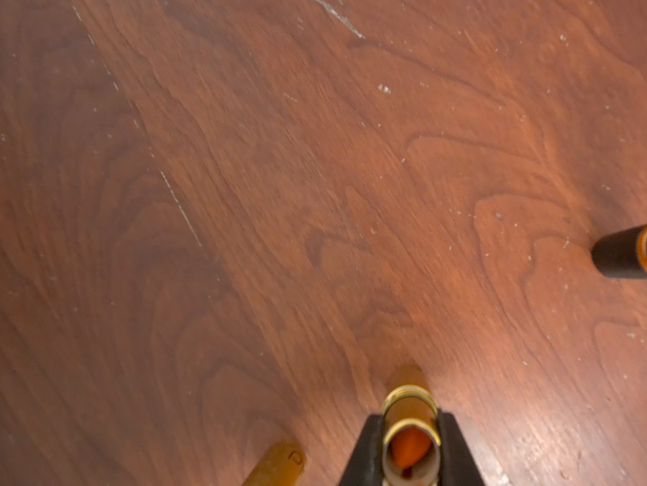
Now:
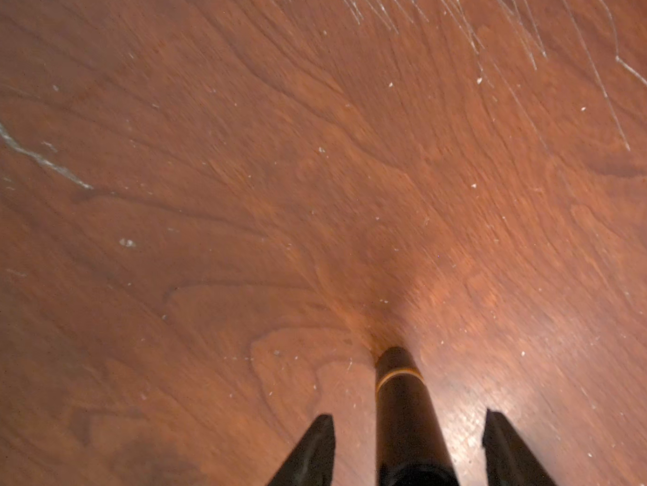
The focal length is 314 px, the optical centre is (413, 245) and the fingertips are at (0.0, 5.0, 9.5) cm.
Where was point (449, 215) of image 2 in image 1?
out of view
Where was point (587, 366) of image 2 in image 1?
out of view
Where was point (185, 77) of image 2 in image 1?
out of view
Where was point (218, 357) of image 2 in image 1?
[444, 208]
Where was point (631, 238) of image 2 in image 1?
out of view
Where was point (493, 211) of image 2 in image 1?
out of view
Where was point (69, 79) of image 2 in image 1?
out of view
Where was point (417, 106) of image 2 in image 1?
out of view
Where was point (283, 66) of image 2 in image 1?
out of view
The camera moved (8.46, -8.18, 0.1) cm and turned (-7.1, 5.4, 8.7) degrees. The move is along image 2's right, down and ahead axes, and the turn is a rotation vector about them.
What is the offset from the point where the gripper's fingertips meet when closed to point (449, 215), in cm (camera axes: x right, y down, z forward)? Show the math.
Match in image 1: out of view, so can't triangulate
Depth by eye ≈ 15.4 cm
Right of the camera = (x − centre x) × depth / focal length = (449 − 413) × 15.4 / 314 = 1.8 cm
Down from the camera = (y − centre y) × depth / focal length = (215 − 245) × 15.4 / 314 = -1.5 cm
From the fingertips = (right, down, depth) − fingertips = (1.8, -1.5, 15.4) − (0.0, 5.0, 9.5) = (1.8, -6.5, 5.9) cm
Between the fingers? no
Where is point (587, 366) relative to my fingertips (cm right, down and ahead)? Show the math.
Match in image 1: out of view, so can't triangulate
Depth by eye ≈ 16.6 cm
Right of the camera ≈ 9.2 cm
Down from the camera ≈ 6.0 cm
From the fingertips = (right, down, depth) − fingertips = (9.2, 6.0, 16.6) − (0.0, 5.0, 9.5) = (9.2, 1.0, 7.1) cm
Between the fingers? no
